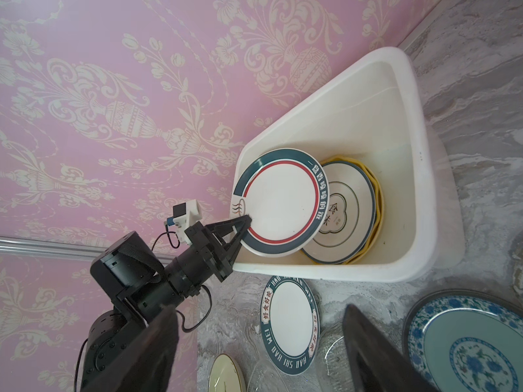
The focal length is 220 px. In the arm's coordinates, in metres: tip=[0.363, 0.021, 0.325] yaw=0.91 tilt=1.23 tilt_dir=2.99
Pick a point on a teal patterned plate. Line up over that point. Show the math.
Teal patterned plate: at (478, 347)
Spot straight below the gripper: (476, 322)
Error right in the picture ≈ -0.007 m
Error up in the picture ≈ -0.023 m
Picture right, in the arm's axes = (cos(yaw), sin(yaw)) = (cos(0.91), sin(0.91)) = (0.614, 0.790)
Picture up, in the arm's axes = (-sin(yaw), cos(yaw)) = (-0.790, 0.614)
Move = error right · picture right + error up · picture up = -0.007 · (0.614, 0.790) + (-0.023) · (-0.790, 0.614) = (0.014, -0.020) m
Target = tip + move = (0.363, 0.021) + (0.014, -0.020) = (0.377, 0.001) m
Length of the move = √(0.014² + (-0.020)²) = 0.024 m
Lined up before the move (within 0.02 m)? 0.024 ≥ 0.02, so no
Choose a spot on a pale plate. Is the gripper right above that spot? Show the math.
Pale plate: at (281, 187)
Spot straight below the gripper: (476, 322)
Error right in the picture ≈ -0.162 m
Error up in the picture ≈ 0.195 m
Picture right, in the arm's axes = (cos(yaw), sin(yaw)) = (cos(0.91), sin(0.91)) = (0.614, 0.790)
Picture up, in the arm's axes = (-sin(yaw), cos(yaw)) = (-0.790, 0.614)
Move = error right · picture right + error up · picture up = -0.162 · (0.614, 0.790) + 0.195 · (-0.790, 0.614) = (-0.254, -0.008) m
Target = tip + move = (0.363, 0.021) + (-0.254, -0.008) = (0.109, 0.013) m
Length of the move = √((-0.254)² + (-0.008)²) = 0.254 m
Lined up (within 0.02 m)? 0.254 ≥ 0.02, so no
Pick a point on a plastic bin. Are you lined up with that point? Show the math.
Plastic bin: at (360, 119)
Spot straight below the gripper: (476, 322)
Error right in the picture ≈ -0.016 m
Error up in the picture ≈ 0.244 m
Picture right, in the arm's axes = (cos(yaw), sin(yaw)) = (cos(0.91), sin(0.91)) = (0.614, 0.790)
Picture up, in the arm's axes = (-sin(yaw), cos(yaw)) = (-0.790, 0.614)
Move = error right · picture right + error up · picture up = -0.016 · (0.614, 0.790) + 0.244 · (-0.790, 0.614) = (-0.203, 0.137) m
Target = tip + move = (0.363, 0.021) + (-0.203, 0.137) = (0.160, 0.158) m
Length of the move = √((-0.203)² + 0.137²) = 0.245 m
Lined up (within 0.02 m)? 0.245 ≥ 0.02, so no
